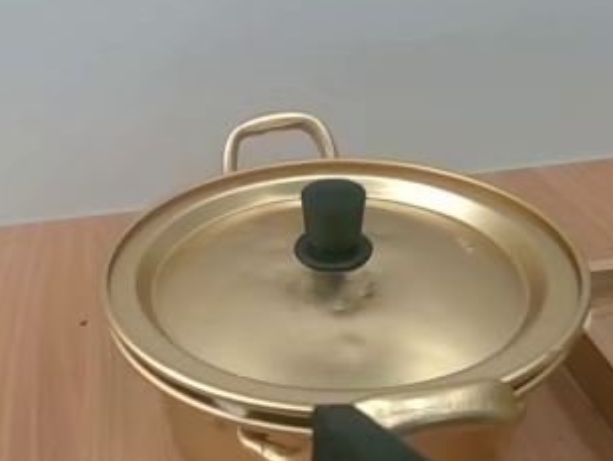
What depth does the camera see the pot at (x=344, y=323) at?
Approximately 258mm.
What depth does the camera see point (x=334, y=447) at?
Approximately 104mm.
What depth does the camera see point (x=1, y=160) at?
Approximately 455mm.
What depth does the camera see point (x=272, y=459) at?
Approximately 234mm.
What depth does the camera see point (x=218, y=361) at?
Approximately 248mm.
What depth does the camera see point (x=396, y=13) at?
Approximately 460mm.
